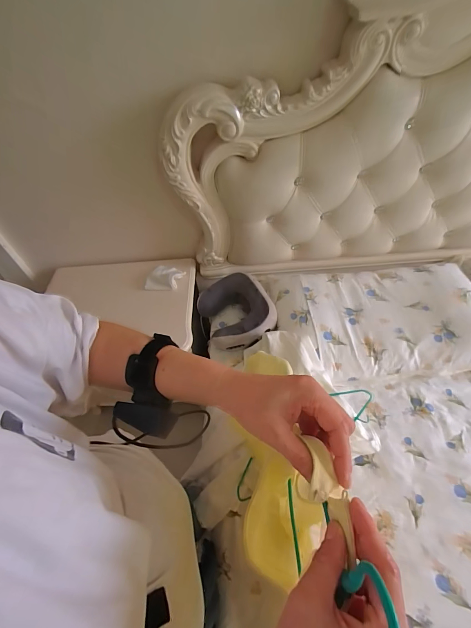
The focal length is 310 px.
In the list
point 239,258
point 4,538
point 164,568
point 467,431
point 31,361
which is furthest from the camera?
point 239,258

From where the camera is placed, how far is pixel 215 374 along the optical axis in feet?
0.993

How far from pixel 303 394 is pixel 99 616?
202 millimetres

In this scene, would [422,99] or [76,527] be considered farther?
[422,99]

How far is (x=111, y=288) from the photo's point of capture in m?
1.142

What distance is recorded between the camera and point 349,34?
2.305 feet

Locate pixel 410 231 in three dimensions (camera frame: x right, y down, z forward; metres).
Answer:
(0.611, -0.287, 1.066)

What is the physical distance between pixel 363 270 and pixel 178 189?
0.761m

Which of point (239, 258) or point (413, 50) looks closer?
point (413, 50)

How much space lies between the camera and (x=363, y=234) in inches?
41.62

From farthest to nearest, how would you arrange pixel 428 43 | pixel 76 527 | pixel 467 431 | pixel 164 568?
pixel 467 431
pixel 428 43
pixel 164 568
pixel 76 527

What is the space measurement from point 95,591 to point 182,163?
0.887 metres

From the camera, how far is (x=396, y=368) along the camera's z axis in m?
0.939

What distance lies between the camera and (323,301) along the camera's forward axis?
1.041 m

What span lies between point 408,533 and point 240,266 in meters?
0.918

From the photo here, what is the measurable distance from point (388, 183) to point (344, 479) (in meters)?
0.966

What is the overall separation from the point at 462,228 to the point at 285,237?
65.8 centimetres

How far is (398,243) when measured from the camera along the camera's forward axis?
113.6 centimetres

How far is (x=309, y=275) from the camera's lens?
1.145m

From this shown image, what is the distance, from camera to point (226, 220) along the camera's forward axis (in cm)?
100.2

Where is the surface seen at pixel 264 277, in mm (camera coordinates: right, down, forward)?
(115, -144, 1201)

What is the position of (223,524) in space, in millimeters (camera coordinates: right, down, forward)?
(-31, 524, 761)

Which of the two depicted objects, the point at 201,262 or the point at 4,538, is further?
the point at 201,262
